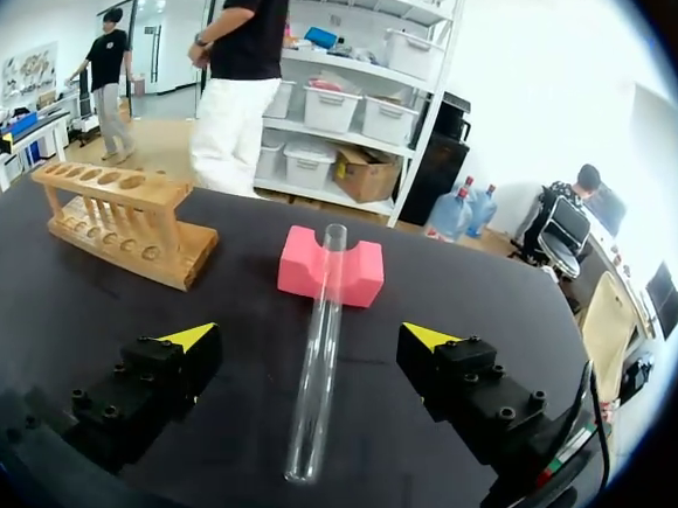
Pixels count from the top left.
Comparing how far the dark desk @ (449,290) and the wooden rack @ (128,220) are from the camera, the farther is the dark desk.
